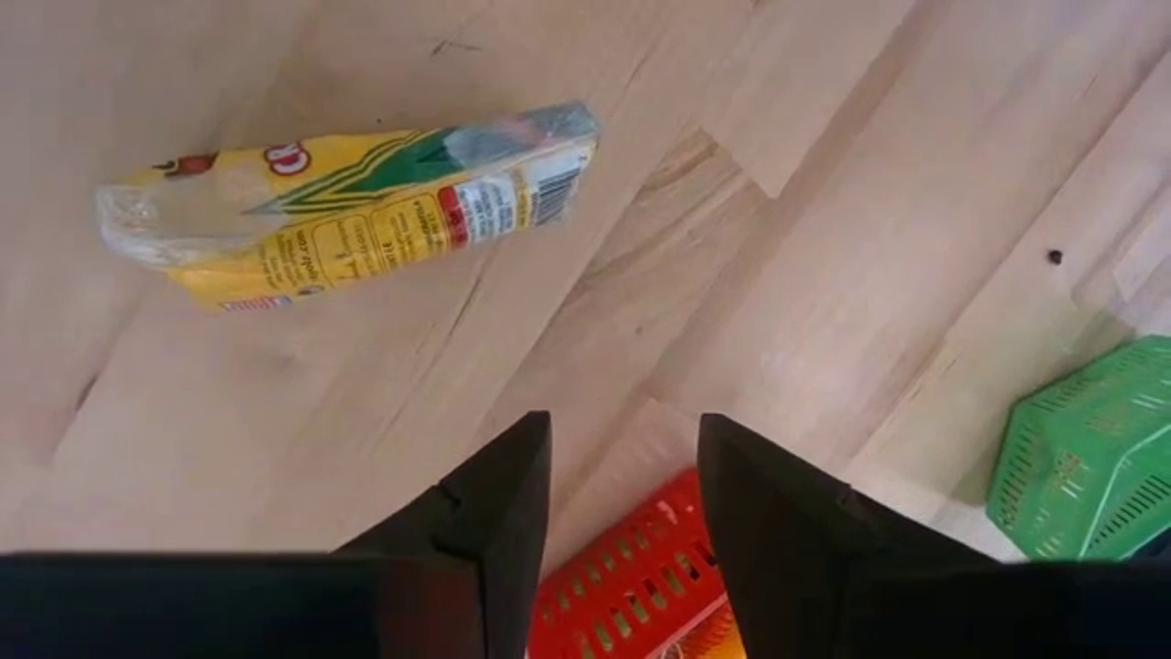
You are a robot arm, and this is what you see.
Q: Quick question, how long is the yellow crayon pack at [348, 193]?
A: Around 91 mm.
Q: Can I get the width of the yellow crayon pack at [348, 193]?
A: Around 30 mm.
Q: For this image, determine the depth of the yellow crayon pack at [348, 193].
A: Around 120 mm.
